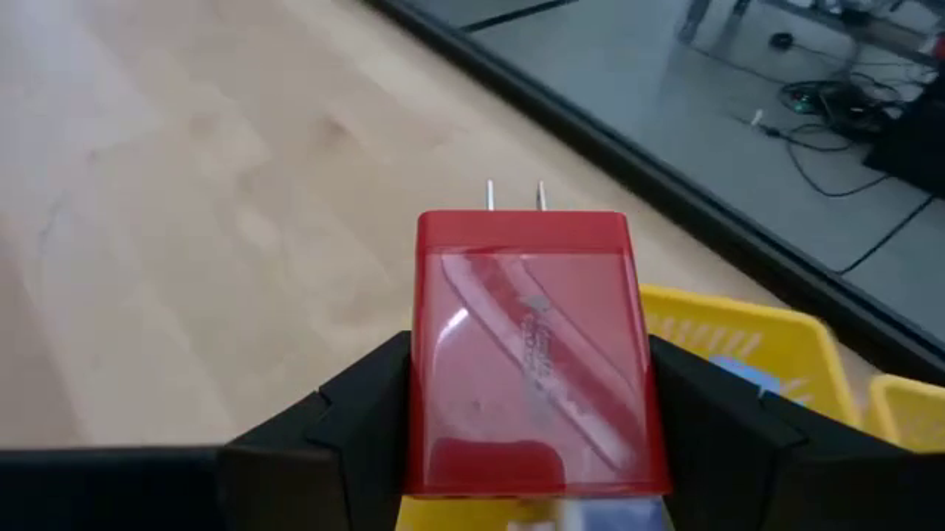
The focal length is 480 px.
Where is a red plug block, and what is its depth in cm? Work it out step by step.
Position in the image: (536, 415)
Opposite edges: (537, 211), (537, 494)
Span in the image = 494 - 211 = 283 px
Real span ~ 5.1 cm
Depth = focal length * real span / span in the image = 480 * 5.1 / 283 = 8.7 cm
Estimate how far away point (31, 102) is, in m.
0.31
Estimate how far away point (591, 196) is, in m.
0.30
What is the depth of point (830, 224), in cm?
158.3
